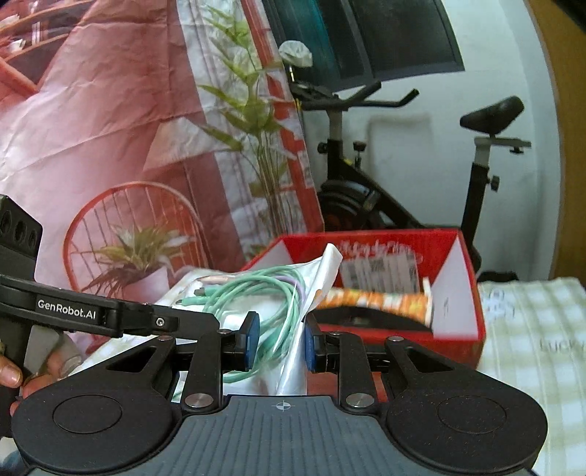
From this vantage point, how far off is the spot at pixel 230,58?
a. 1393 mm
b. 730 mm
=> b
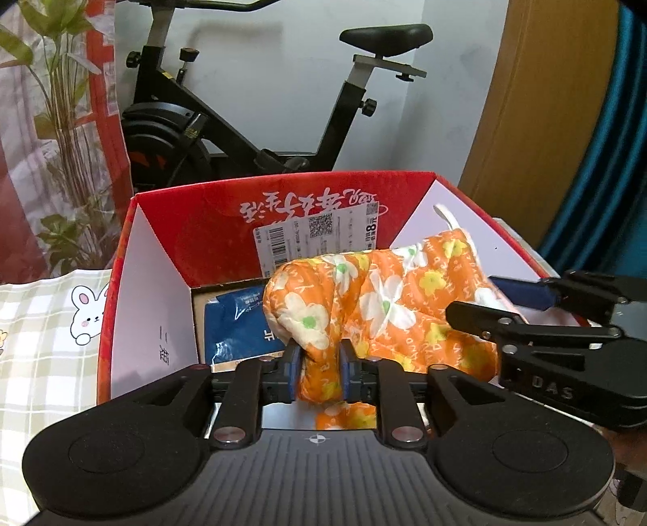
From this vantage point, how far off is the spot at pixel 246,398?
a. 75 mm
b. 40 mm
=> a
